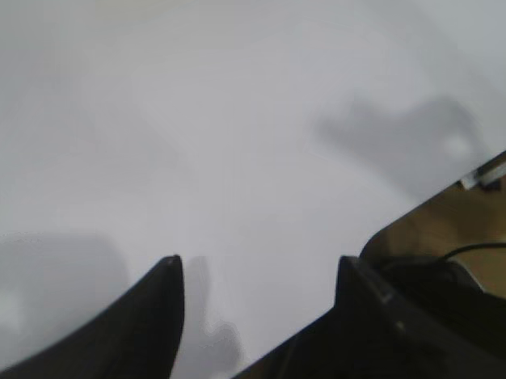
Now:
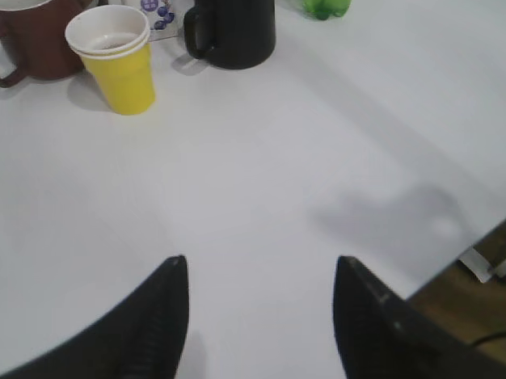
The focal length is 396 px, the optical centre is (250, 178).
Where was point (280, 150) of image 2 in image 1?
[285, 47]
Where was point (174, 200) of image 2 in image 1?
[164, 97]
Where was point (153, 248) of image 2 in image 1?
[142, 149]
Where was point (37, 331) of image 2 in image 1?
[22, 227]
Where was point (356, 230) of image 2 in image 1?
[360, 144]
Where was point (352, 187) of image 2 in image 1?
[361, 96]
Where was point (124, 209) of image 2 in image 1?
[110, 104]
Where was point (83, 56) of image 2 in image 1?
out of view
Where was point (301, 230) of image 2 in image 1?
[302, 140]
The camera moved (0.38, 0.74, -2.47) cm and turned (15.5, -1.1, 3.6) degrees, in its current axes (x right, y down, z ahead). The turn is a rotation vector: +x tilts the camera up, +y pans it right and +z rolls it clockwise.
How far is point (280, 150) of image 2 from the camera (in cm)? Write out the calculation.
Same point in image 1: (285, 47)
Lens distortion: small
Corrected for the turn = (285, 47) rotated by (-15.5, 1.1, -3.6) degrees = (286, 156)
Disparity in x = 286 − 280 = 6 px, too small to triangulate
Depth ≈ 36.6 cm
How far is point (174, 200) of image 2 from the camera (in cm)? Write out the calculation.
Same point in image 1: (164, 97)
Lens distortion: small
Corrected for the turn = (164, 97) rotated by (-15.5, 1.1, -3.6) degrees = (172, 211)
Disparity in y = 211 − 200 = 11 px
Pixels from centre = 211 − 178 = 33 px
Depth = (focal length × move down − pixels from centre × move ahead) / disparity = (396 × 0.74 − 33 × (-2.47)) / 11 = (293.04 − (-81.51)) / 11 = 374.55 / 11 = 34.1 cm
